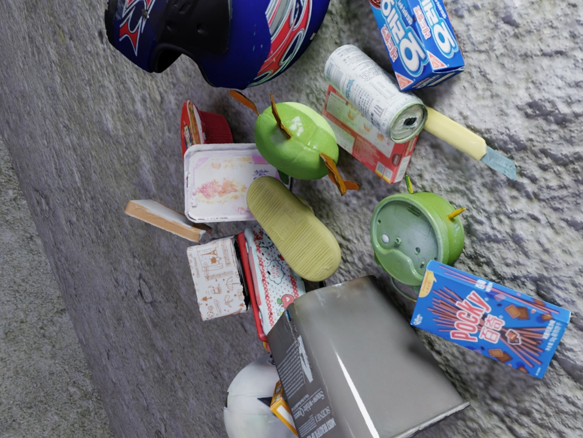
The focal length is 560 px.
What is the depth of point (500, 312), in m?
0.62
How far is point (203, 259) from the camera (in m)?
0.92
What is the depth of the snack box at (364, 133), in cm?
74.6
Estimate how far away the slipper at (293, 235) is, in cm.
87.8
